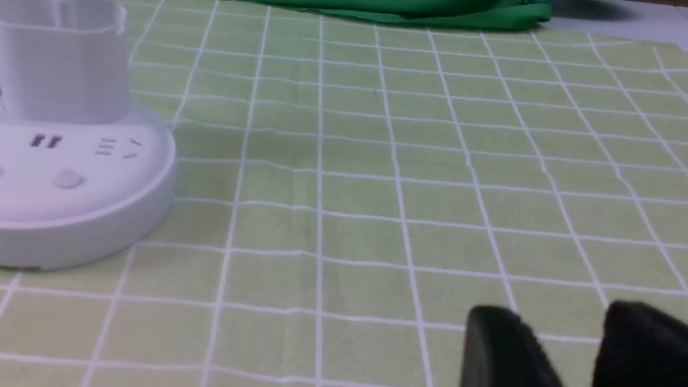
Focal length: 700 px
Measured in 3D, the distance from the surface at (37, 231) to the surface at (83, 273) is 3.0 centimeters.
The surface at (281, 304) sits 33.0 centimeters from the camera.
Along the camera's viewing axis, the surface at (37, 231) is 31.1 centimeters out.
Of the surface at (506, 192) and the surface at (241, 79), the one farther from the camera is the surface at (241, 79).
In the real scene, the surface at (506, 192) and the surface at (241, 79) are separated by 20.0 centimeters, point to point.
